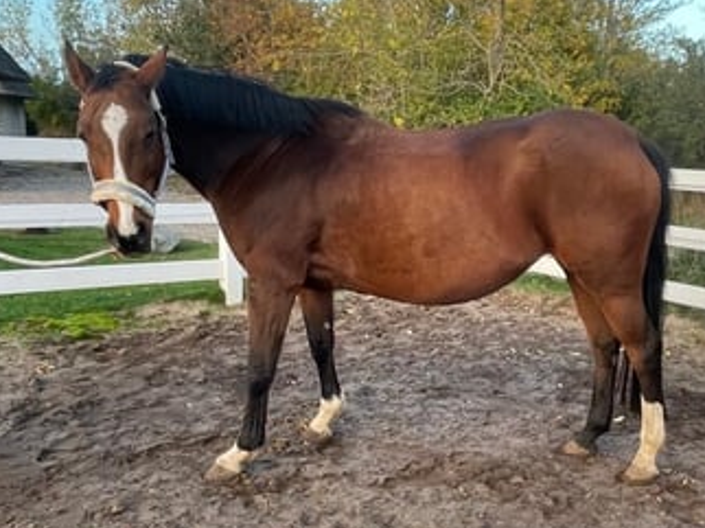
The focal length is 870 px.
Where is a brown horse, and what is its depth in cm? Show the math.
Pixel: (388, 220)
Edges: (82, 136), (664, 281)
Span in the image = sqrt((664 - 82)**2 + (281 - 136)**2) = 600 px
Physical span ~ 250.0 cm
Distance = focal length * physical span / span in the image = 870 * 250.0 / 600 = 362.5 cm
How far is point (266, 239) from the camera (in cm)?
367.3
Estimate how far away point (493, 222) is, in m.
3.601
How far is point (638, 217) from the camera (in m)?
3.491
